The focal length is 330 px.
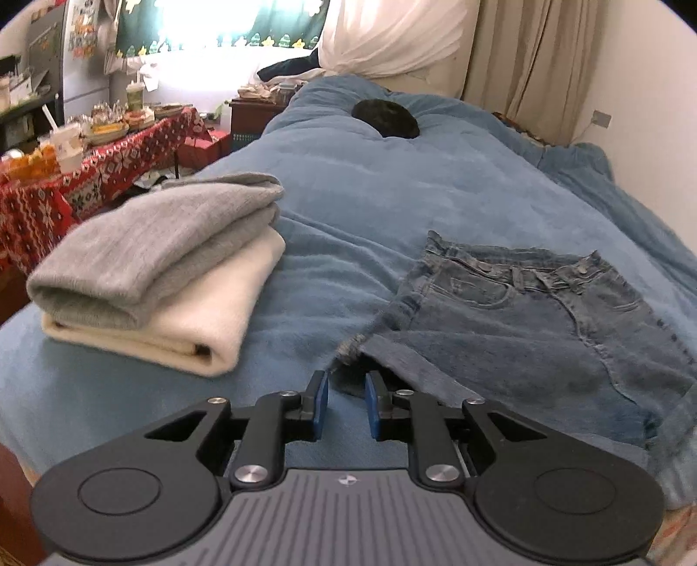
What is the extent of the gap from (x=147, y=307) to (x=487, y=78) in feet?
7.189

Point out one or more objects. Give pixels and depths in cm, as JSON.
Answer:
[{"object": "blue fleece blanket", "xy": [392, 183], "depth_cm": 59.3}, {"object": "folded cream sweater", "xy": [196, 322], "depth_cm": 16.8}, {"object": "folded grey sweater", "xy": [153, 244], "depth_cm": 17.1}]

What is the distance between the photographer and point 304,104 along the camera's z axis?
51.98 inches

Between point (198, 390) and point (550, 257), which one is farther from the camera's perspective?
point (550, 257)

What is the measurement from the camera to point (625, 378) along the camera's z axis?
261mm

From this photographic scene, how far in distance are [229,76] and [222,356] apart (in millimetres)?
2555

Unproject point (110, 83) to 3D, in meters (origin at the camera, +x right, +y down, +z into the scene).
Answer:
(-2.282, -2.081, 1.920)

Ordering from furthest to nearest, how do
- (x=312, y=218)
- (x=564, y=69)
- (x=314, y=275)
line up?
(x=564, y=69) > (x=312, y=218) > (x=314, y=275)

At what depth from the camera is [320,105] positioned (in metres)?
1.292

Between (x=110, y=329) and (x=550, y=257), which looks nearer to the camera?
(x=110, y=329)

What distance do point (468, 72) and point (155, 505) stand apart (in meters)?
2.242

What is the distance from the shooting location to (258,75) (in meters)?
1.795

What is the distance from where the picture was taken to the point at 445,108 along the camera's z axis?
140.2cm

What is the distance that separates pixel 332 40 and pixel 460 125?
1.084 metres

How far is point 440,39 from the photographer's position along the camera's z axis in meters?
1.442

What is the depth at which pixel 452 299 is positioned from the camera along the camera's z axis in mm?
343

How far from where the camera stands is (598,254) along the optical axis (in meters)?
0.451

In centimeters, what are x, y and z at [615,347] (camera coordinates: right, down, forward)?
(33.3, 5.7, 30.9)
